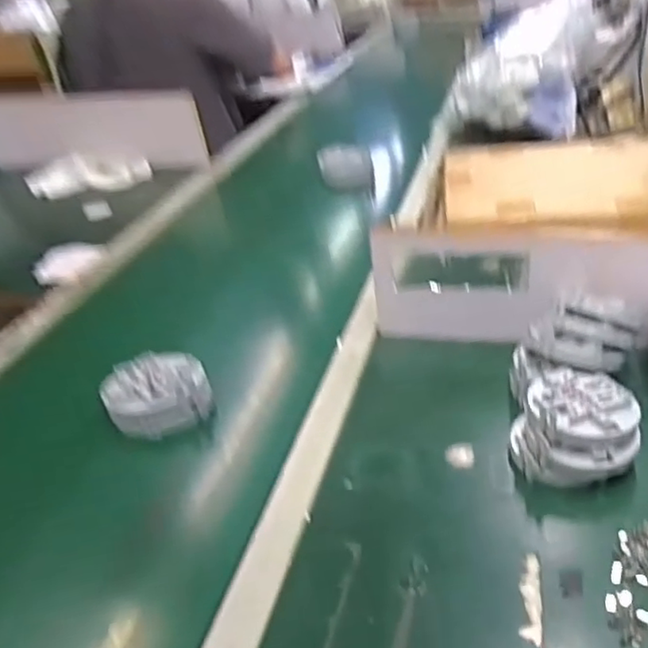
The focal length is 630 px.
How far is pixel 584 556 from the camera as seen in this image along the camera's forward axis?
456 millimetres

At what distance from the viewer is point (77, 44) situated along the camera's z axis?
70.78 inches

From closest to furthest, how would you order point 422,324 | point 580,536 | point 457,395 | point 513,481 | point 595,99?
point 580,536
point 513,481
point 457,395
point 422,324
point 595,99

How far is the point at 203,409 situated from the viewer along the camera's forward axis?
0.713 m

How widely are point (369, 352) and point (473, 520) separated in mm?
289

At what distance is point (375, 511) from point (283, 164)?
1.923 m

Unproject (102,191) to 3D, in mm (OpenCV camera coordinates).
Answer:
(-398, -231, 1378)

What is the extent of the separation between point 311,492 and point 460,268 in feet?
1.037

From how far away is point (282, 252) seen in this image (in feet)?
8.100

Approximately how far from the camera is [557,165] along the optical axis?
1.030 meters

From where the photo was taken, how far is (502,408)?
2.098ft

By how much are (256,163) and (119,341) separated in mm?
1010

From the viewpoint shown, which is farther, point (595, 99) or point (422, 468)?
point (595, 99)

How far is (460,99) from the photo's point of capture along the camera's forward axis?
1.462m

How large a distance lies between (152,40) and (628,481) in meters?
1.674

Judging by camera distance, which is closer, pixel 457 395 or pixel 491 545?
pixel 491 545

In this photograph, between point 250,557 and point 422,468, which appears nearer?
point 250,557

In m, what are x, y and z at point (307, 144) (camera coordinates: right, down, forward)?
(-0.026, -0.579, 2.341)

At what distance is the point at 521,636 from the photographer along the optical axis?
40.4cm

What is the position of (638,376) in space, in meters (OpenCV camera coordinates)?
(0.344, 0.055, 0.642)

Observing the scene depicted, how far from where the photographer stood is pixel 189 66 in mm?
1865

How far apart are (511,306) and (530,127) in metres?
0.750

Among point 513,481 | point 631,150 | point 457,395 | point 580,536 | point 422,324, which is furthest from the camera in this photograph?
point 631,150
